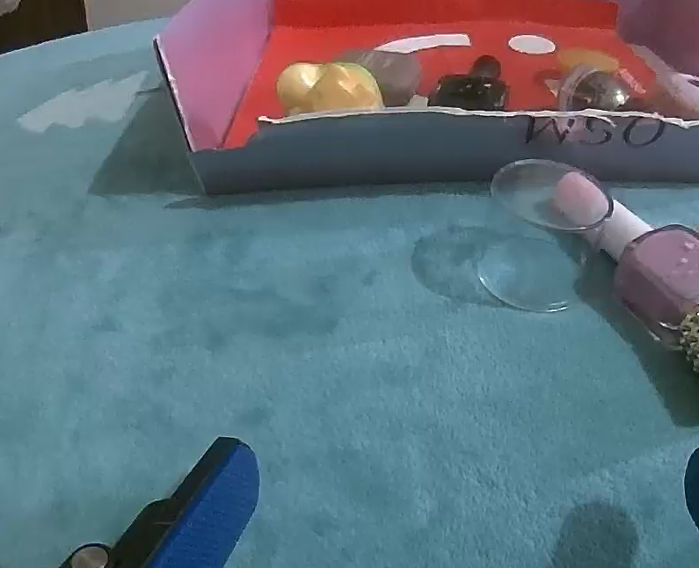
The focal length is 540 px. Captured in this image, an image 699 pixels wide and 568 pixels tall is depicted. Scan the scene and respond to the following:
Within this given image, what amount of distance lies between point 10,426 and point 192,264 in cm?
8.5

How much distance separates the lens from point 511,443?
130 mm

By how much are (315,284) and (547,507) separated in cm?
9.9

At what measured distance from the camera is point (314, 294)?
174 millimetres

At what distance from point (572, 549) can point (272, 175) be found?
6.46 inches

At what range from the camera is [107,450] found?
13.6 cm

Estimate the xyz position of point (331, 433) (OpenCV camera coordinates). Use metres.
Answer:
(-0.006, 0.038, 0.137)

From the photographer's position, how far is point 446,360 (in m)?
0.15

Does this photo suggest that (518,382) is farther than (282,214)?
No

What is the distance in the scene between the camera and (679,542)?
0.337ft

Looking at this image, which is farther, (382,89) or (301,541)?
(382,89)

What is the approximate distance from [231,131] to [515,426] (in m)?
0.19

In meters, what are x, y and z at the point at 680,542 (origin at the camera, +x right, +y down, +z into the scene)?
(0.077, 0.064, 0.103)

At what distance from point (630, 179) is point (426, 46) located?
17.8cm

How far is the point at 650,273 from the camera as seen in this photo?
148 mm

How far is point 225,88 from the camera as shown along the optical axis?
0.817ft

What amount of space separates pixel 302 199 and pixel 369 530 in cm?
13.2

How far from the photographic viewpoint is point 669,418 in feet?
0.42

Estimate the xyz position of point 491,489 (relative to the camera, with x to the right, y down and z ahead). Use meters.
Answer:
(0.033, 0.050, 0.122)

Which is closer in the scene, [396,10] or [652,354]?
[652,354]

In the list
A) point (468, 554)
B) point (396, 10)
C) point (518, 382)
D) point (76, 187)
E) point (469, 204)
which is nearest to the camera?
point (468, 554)

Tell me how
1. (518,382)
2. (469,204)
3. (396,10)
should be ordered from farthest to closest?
(396,10), (469,204), (518,382)

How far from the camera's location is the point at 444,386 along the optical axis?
0.14 meters
